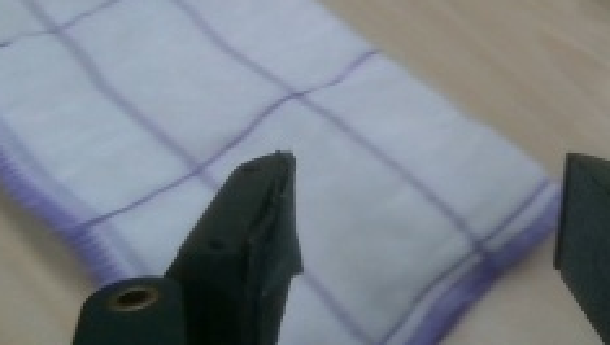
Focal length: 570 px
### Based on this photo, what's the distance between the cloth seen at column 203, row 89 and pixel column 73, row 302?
89 millimeters

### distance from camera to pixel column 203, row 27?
243 millimeters

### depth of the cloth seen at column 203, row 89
225 millimeters

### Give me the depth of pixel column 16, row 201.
206 millimeters

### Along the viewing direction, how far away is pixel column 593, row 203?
85 millimeters

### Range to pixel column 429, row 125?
206 millimeters

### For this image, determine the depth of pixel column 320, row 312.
175 millimeters

